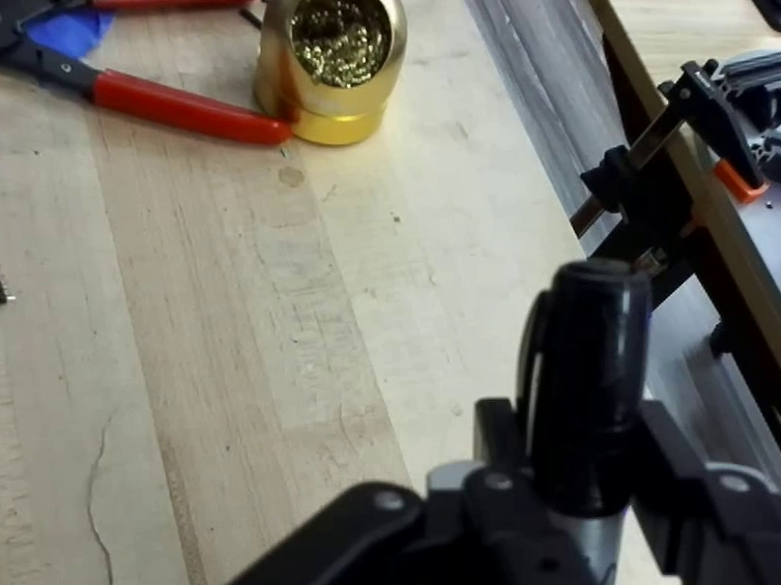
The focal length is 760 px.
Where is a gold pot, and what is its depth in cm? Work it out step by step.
Pixel: (331, 39)
Opposite edges: (256, 72), (398, 72)
Span in the image = 398 − 256 = 142 px
Physical span ≈ 6.8 cm
Depth = focal length × physical span ÷ span in the image = 760 × 6.8 ÷ 142 = 36.4 cm
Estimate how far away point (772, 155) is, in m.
0.540
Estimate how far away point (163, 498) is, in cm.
28.3
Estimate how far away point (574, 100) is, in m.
1.792
